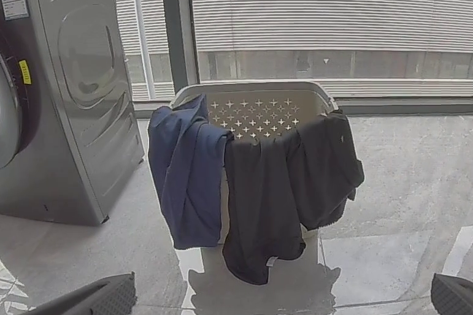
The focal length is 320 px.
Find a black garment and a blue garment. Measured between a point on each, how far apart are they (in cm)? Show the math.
Black garment: at (292, 178), depth ≈ 64.5 cm
Blue garment: at (186, 149), depth ≈ 59.3 cm
Gap across the image ≈ 21.5 cm
Depth gap = 64.5 - 59.3 = 5.2 cm
Distance = sqrt(gap across the image^2 + depth gap^2) = sqrt(21.5^2 + 5.2^2) = 22.1 cm
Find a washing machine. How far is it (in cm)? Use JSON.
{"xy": [2, 8], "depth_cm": 52.7}
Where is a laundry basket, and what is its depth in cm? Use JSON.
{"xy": [256, 110], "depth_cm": 87.7}
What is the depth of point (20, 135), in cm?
62.4
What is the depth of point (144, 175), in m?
1.054
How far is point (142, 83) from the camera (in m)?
1.443
